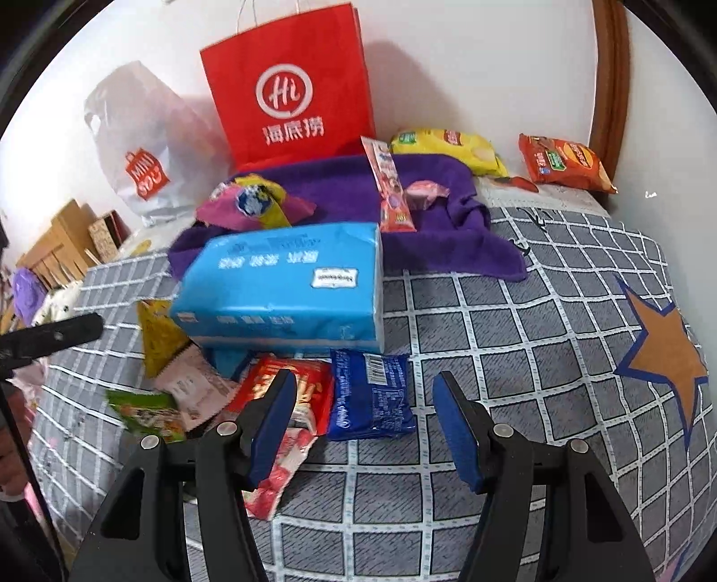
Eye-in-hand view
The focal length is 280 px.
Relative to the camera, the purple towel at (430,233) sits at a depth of 21.4 centimeters.
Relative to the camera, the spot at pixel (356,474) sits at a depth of 13.8 centimeters.
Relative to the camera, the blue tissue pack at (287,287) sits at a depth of 16.4 centimeters.
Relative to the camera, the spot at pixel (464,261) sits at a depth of 22.6 centimeters.
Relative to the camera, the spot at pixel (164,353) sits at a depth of 18.5 centimeters.
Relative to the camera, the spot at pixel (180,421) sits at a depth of 14.7 centimeters.
